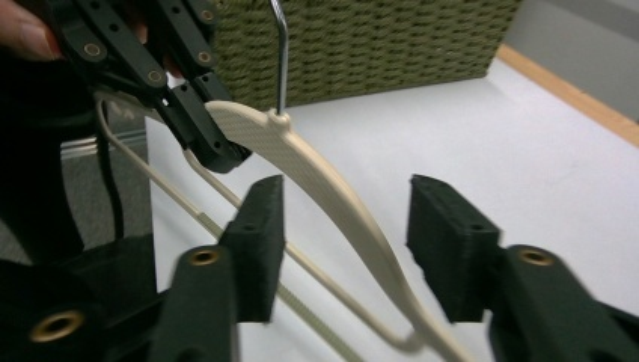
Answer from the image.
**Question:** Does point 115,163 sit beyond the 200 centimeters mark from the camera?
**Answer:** nope

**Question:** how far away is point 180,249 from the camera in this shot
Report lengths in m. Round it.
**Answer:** around 0.24 meters

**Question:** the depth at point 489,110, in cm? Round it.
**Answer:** around 40 centimeters

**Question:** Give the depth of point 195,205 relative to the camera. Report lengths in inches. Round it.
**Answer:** around 11 inches

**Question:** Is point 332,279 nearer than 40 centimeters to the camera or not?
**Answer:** yep

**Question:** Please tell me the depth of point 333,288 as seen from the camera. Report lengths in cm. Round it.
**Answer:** around 22 centimeters

